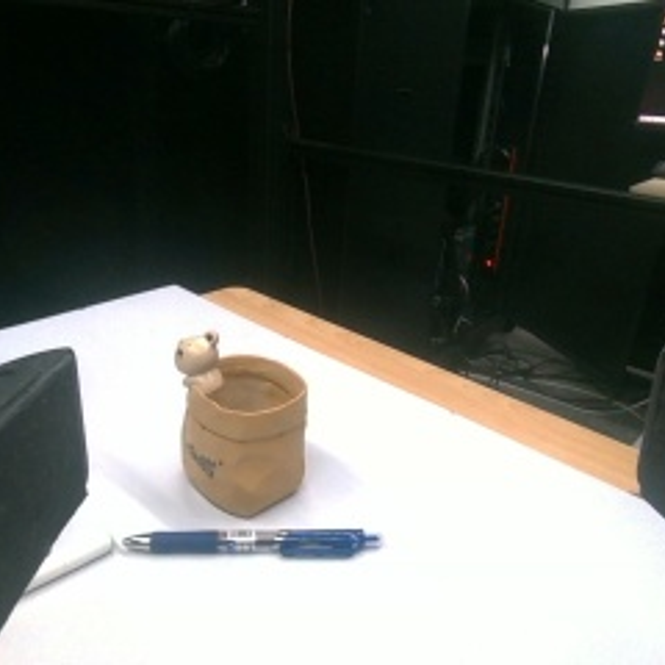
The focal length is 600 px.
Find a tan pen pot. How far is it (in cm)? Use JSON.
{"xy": [247, 419], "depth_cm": 34.5}
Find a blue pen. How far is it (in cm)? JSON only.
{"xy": [300, 544], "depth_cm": 34.8}
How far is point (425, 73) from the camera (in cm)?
150.0
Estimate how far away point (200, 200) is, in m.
1.525
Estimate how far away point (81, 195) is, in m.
1.268
